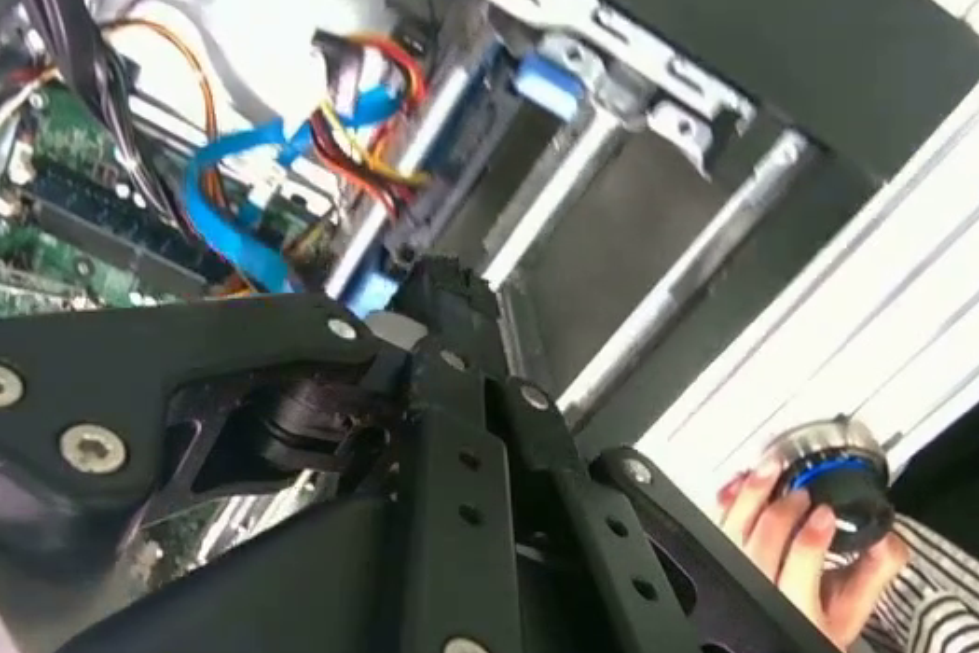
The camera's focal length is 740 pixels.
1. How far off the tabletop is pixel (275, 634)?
approx. 0.314m
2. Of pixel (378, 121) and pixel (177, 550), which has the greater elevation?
pixel (378, 121)
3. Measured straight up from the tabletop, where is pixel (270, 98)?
approx. 0.000m
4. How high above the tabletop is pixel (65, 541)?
approx. 0.310m
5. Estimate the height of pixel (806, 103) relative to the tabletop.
approx. 0.177m
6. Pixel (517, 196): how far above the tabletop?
approx. 0.153m
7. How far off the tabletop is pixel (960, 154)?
approx. 0.000m
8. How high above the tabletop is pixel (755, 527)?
approx. 0.038m
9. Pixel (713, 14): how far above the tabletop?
approx. 0.176m
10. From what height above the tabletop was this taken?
approx. 0.357m
